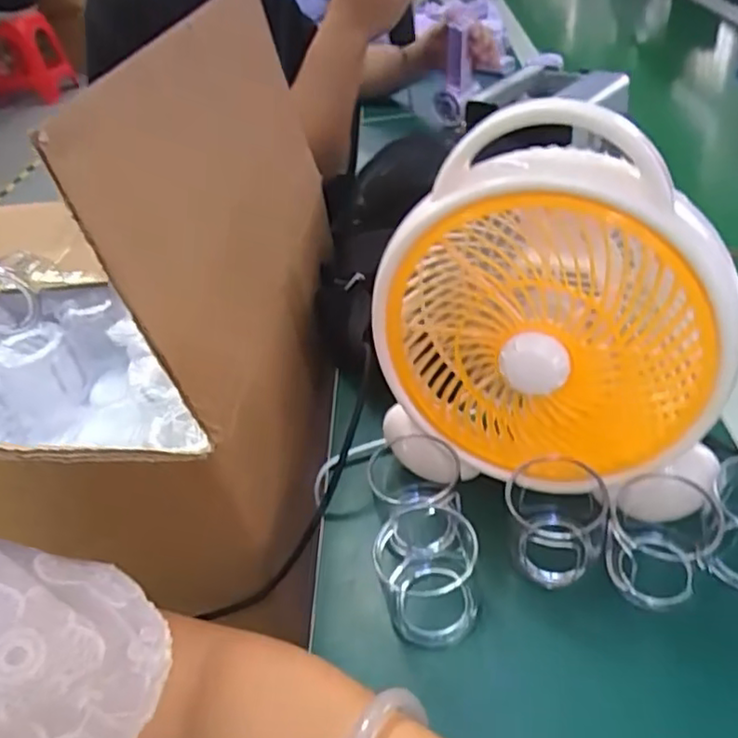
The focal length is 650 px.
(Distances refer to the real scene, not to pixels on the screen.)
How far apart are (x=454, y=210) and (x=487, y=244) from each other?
140mm

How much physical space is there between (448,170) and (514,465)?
19.1cm

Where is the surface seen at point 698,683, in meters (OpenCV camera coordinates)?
(0.205, 0.195, 0.398)

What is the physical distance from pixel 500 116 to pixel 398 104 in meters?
0.935

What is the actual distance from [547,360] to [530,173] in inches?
3.91

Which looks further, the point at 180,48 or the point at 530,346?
the point at 180,48

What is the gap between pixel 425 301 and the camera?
48.0 centimetres

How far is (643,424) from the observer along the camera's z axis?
368 millimetres

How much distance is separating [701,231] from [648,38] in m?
2.188

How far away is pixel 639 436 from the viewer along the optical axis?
372mm

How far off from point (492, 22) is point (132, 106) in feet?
3.760

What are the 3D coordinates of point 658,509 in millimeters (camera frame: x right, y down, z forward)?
(184, 89, 405)

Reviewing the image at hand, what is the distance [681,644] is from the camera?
412mm

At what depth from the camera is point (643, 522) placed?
414 mm

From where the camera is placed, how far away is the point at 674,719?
0.397 meters

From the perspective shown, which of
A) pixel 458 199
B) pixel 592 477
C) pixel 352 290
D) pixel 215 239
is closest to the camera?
pixel 458 199

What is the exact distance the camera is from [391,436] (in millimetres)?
471

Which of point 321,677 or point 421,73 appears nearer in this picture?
point 321,677

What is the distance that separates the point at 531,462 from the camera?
0.412m

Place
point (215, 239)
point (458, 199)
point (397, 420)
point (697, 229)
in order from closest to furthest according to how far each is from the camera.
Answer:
1. point (697, 229)
2. point (458, 199)
3. point (397, 420)
4. point (215, 239)

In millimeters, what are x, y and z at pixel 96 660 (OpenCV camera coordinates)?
(-112, 120, 278)

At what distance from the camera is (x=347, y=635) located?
0.404 meters

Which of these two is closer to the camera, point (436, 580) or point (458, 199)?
point (458, 199)
